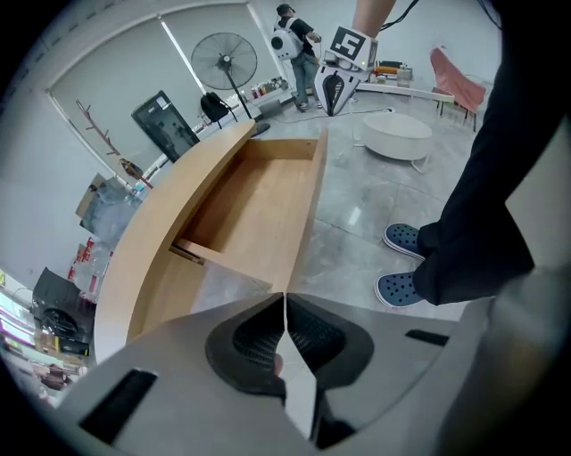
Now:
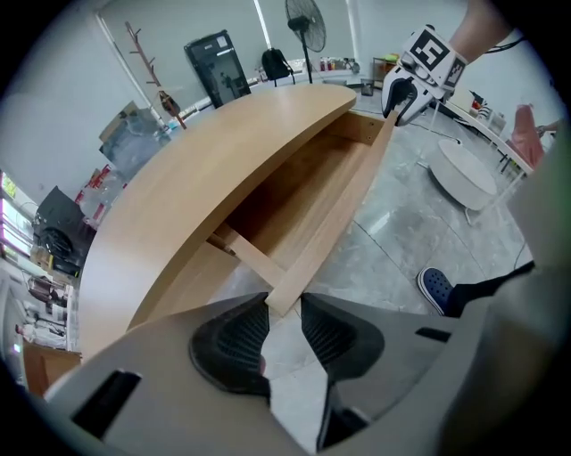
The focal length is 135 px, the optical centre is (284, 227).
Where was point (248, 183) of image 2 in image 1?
[185, 212]
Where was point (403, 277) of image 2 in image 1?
[369, 244]
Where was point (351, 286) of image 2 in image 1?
[324, 269]
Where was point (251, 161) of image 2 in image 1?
[185, 200]
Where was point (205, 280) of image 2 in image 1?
[184, 283]
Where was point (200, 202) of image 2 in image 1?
[165, 228]
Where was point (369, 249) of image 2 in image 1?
[330, 233]
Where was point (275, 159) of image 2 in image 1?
[197, 195]
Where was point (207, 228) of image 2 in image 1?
[170, 239]
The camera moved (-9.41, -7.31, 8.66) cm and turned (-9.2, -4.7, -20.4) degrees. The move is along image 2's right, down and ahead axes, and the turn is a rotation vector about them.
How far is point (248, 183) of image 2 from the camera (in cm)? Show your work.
Same point in image 1: (185, 212)
Lens distortion: too large to triangulate
Depth by eye ≈ 11.4 cm
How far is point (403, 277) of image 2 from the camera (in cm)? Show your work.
Same point in image 1: (369, 244)
Lens distortion: too large to triangulate
Depth by eye ≈ 40.0 cm
